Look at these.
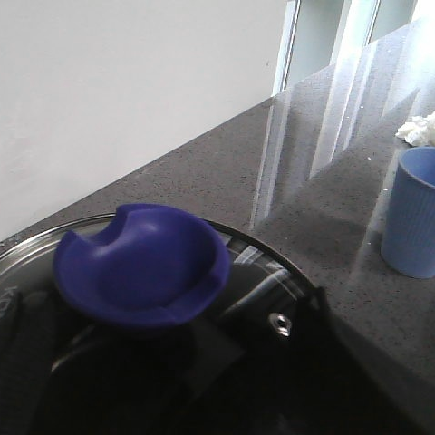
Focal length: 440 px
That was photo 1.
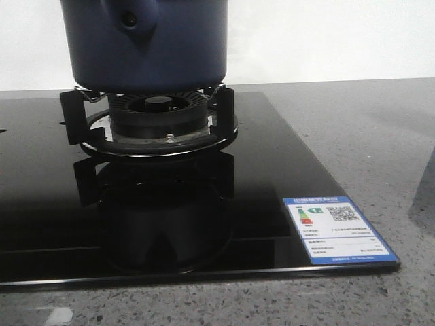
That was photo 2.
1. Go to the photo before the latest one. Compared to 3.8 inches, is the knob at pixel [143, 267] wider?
No
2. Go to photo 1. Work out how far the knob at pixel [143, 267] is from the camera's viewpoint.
The knob at pixel [143, 267] sits about 6.7 inches away.
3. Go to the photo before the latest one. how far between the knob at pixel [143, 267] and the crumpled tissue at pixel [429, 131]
Around 23.3 inches, point to point.
